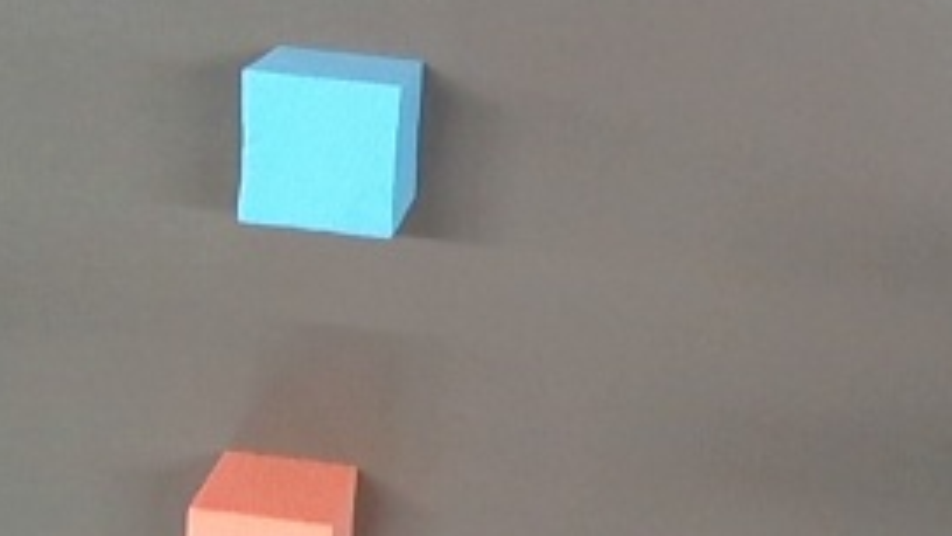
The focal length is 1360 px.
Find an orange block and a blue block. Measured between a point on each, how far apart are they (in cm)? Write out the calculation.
Orange block: at (267, 520), depth ≈ 56.1 cm
Blue block: at (330, 120), depth ≈ 50.3 cm
Offset in the image plane ≈ 16.4 cm
Depth offset = 56.1 − 50.3 = 5.8 cm
Total distance = √(offset in the image plane² + depth offset²) = √(16.4² + 5.8²) = 17.4 cm
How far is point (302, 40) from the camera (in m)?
0.554
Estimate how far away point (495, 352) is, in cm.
59.6
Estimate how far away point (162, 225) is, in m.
0.577
